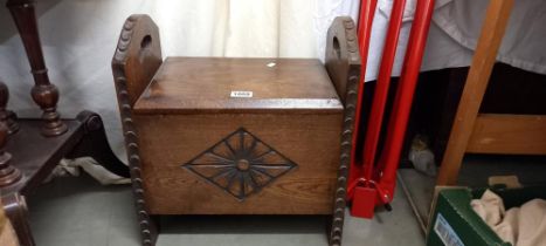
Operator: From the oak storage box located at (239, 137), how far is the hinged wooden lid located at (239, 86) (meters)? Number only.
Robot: 0.13
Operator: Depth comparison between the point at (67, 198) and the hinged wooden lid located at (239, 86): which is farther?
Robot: point at (67, 198)
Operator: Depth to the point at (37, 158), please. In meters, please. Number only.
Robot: 1.30
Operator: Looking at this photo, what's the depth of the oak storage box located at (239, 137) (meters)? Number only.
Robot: 1.24
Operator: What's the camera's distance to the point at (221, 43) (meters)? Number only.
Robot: 1.54
